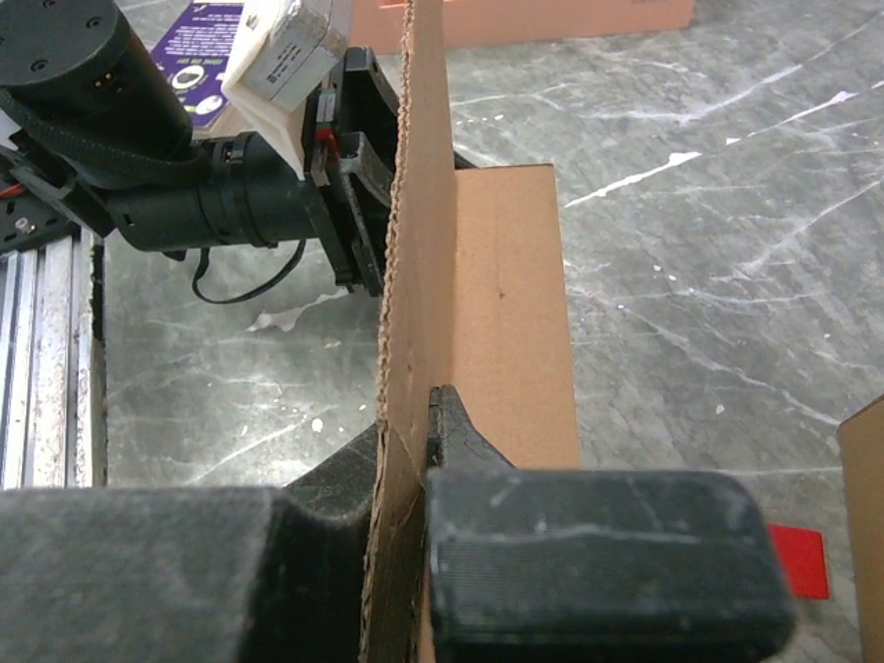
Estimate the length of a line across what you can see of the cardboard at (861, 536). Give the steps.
Physical span ≈ 9.7 cm
Endpoints: (861, 412), (861, 634)
Span in pixels = 634 - 412 = 222 px
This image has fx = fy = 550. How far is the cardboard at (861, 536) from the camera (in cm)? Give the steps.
Depth = focal length · physical span / span in pixels = 550 · 9.7 / 222 = 24.0 cm
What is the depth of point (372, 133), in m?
0.290
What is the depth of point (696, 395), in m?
0.294
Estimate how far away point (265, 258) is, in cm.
38.9
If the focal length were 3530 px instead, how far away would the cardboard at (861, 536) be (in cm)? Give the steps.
Depth = focal length · physical span / span in pixels = 3530 · 9.7 / 222 = 154.2 cm
